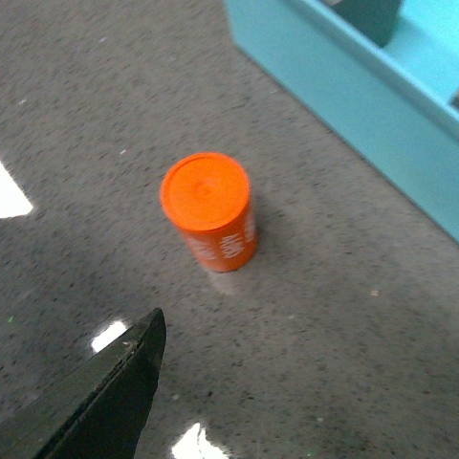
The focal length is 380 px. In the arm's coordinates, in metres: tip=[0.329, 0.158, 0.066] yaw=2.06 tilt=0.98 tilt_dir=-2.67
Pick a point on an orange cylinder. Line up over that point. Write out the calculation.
Orange cylinder: at (205, 193)
Where the gripper would land: (287, 377)
Error right in the picture ≈ -0.047 m
Error up in the picture ≈ 0.080 m
Picture right, in the arm's axes = (cos(yaw), sin(yaw)) = (cos(2.06), sin(2.06)) = (-0.470, 0.883)
Picture up, in the arm's axes = (-sin(yaw), cos(yaw)) = (-0.883, -0.470)
Move = error right × picture right + error up × picture up = -0.047 × (-0.470, 0.883) + 0.080 × (-0.883, -0.470) = (-0.049, -0.079) m
Target = tip + move = (0.329, 0.158) + (-0.049, -0.079) = (0.280, 0.079) m
Distance to move = √((-0.049)² + (-0.079)²) = 0.093 m
Lined up before the move (within 0.02 m)? 0.093 ≥ 0.02, so no
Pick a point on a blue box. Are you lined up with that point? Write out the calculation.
Blue box: at (383, 98)
Where the gripper would land: (287, 377)
Error right in the picture ≈ 0.052 m
Error up in the picture ≈ 0.148 m
Picture right, in the arm's axes = (cos(yaw), sin(yaw)) = (cos(2.06), sin(2.06)) = (-0.470, 0.883)
Picture up, in the arm's axes = (-sin(yaw), cos(yaw)) = (-0.883, -0.470)
Move = error right × picture right + error up × picture up = 0.052 × (-0.470, 0.883) + 0.148 × (-0.883, -0.470) = (-0.155, -0.024) m
Target = tip + move = (0.329, 0.158) + (-0.155, -0.024) = (0.174, 0.134) m
Distance to move = √((-0.155)² + (-0.024)²) = 0.157 m
Lined up (within 0.02 m)? 0.157 ≥ 0.02, so no
